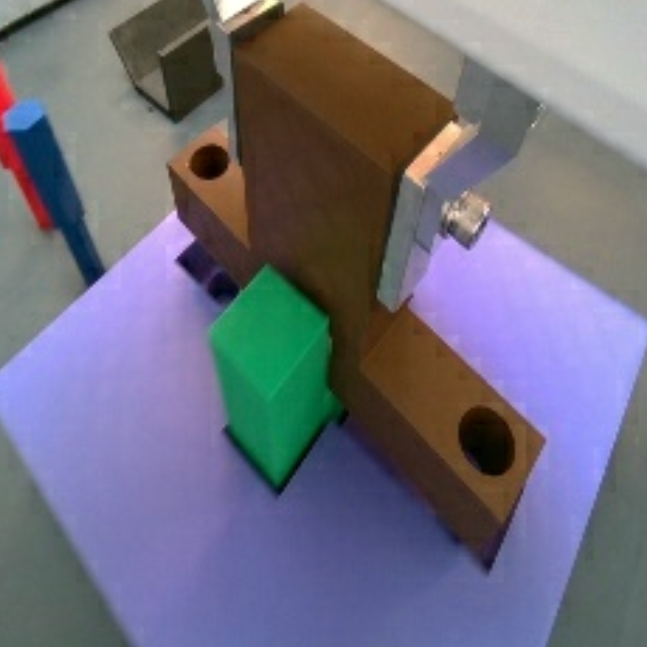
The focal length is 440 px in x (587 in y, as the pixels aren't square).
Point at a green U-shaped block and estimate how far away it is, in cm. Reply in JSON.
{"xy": [271, 347], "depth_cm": 14.9}
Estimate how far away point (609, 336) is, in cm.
21.2
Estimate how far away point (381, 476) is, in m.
0.18
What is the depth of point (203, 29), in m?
0.37
